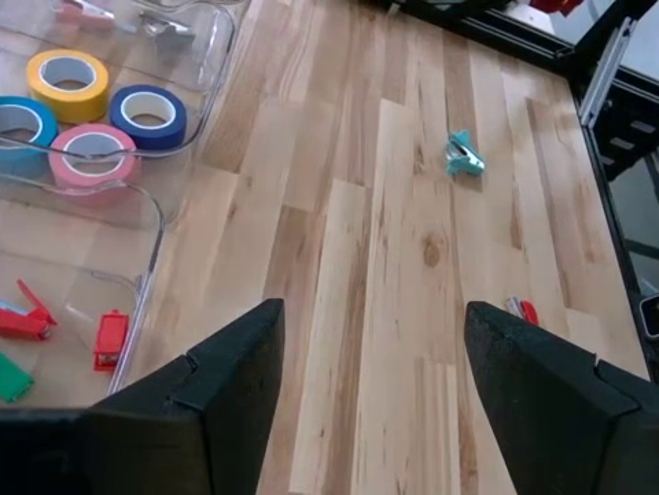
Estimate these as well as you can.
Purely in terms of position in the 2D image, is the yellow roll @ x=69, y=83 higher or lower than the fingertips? The yellow roll @ x=69, y=83 is higher in the 2D image.
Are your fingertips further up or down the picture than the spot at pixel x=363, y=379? In the picture, the fingertips appear further up.
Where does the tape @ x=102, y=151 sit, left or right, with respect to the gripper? Looks like left.
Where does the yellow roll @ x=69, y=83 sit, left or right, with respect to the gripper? Looks like left.
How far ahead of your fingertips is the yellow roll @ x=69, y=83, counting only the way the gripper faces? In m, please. About 0.310 m along the axis.
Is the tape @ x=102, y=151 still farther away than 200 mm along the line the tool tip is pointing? Yep
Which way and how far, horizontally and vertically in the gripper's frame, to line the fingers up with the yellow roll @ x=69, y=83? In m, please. Shift 0.244 m left and 0.062 m up.
